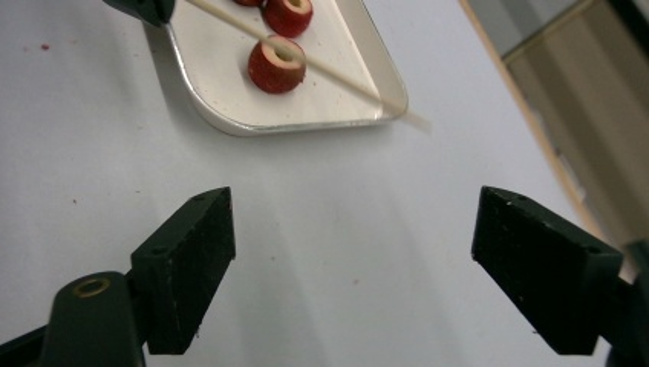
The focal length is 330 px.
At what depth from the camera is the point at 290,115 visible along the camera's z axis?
18.8 centimetres

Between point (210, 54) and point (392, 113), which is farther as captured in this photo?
point (392, 113)

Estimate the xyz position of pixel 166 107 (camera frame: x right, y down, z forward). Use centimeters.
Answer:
(-7.3, -3.5, 15.3)

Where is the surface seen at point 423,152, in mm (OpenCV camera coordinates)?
(74, -23, 248)

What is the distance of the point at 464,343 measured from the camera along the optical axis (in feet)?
0.64

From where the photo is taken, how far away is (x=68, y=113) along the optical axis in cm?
13.0

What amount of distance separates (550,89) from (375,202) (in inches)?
55.59

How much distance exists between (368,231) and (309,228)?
0.124ft

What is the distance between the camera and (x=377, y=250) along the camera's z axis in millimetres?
186

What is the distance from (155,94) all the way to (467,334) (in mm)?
215

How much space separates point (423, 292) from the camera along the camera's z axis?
0.631ft

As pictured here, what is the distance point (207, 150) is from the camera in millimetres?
155

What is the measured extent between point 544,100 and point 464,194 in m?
1.33

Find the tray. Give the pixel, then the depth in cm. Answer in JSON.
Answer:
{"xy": [222, 98], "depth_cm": 16.9}

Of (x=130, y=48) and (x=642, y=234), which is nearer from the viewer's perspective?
(x=130, y=48)

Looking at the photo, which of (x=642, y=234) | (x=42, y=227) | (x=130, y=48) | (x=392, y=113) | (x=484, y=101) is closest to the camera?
(x=42, y=227)

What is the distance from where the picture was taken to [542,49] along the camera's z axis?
1.27 meters

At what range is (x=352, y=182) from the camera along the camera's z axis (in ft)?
0.65

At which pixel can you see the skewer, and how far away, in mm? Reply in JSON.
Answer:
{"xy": [329, 72], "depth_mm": 215}
